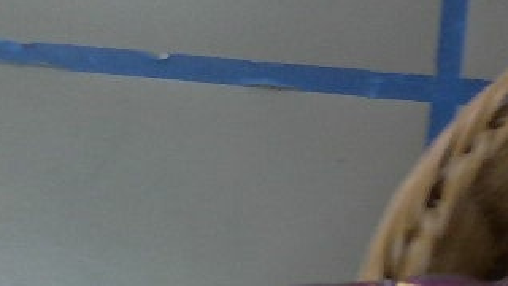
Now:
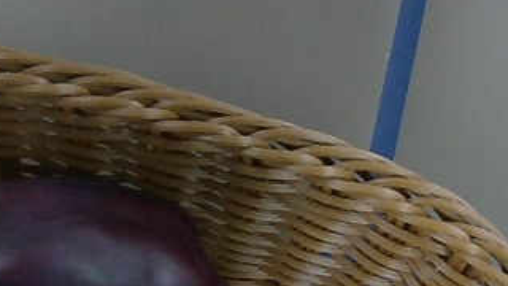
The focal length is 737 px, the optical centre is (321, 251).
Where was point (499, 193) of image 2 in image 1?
out of view
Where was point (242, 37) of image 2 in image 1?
out of view
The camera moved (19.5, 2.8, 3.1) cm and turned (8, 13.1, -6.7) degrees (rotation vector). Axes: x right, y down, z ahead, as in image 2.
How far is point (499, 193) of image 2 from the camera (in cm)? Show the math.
Same point in image 1: out of view, so can't triangulate
Estimated depth ≈ 28.5 cm
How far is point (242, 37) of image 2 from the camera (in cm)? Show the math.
Same point in image 1: out of view, so can't triangulate
Estimated depth ≈ 27.9 cm
